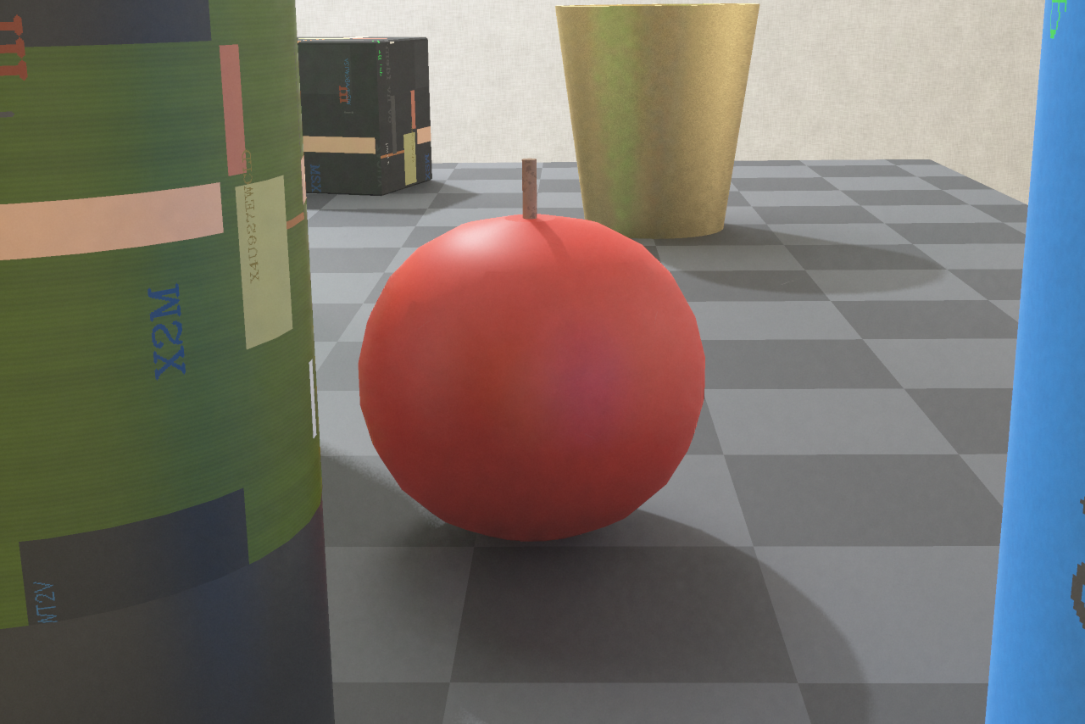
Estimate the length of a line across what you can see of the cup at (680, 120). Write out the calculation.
True size: about 6.6 cm
Edge pixels: (571, 122), (740, 120)
Apparent size = sqrt((740 - 571)^2 + (122 - 120)^2) = 169 px
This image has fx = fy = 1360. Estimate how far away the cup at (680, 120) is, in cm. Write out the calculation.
Depth = focal length * true size / apparent size = 1360 * 6.6 / 169 = 53.1 cm
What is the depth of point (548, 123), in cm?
302.5
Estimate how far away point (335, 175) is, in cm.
66.5
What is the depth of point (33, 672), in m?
0.12
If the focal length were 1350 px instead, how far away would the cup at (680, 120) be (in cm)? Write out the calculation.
Depth = focal length * true size / apparent size = 1350 * 6.6 / 169 = 52.7 cm
